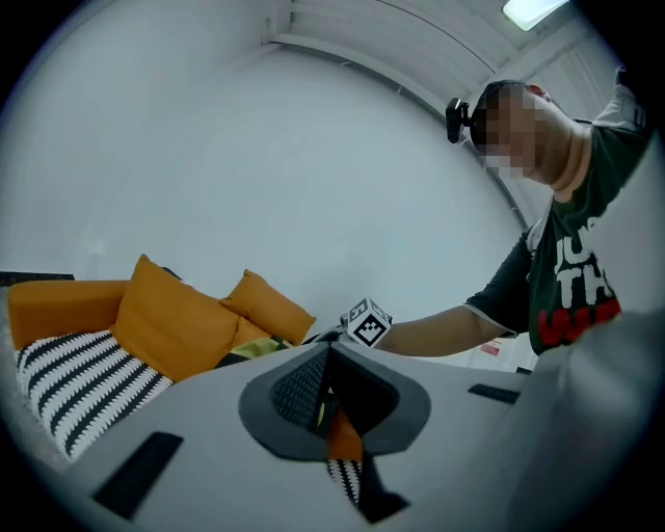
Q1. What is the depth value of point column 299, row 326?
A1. 58.3 cm

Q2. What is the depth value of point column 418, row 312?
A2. 86.1 cm

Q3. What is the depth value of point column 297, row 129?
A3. 73.6 cm

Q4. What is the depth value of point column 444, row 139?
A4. 92.1 cm

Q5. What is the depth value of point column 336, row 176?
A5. 77.6 cm

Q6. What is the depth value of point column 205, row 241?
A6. 65.3 cm

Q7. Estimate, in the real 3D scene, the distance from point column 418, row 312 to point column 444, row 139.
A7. 141.6 cm

